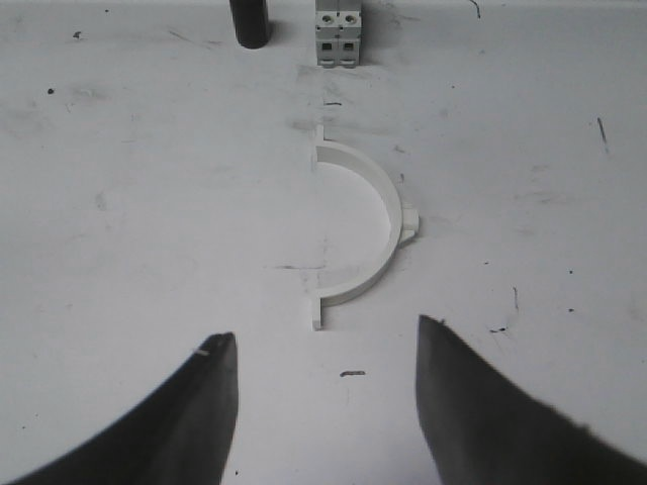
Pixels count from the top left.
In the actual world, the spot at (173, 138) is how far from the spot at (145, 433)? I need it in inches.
13.9 inches
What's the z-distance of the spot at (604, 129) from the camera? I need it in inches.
15.6 inches
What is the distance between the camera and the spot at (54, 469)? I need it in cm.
6.5 centimeters
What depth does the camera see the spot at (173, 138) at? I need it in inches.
15.7 inches
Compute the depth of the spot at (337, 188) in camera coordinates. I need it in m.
0.378 meters
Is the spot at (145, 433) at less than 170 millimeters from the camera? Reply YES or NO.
YES
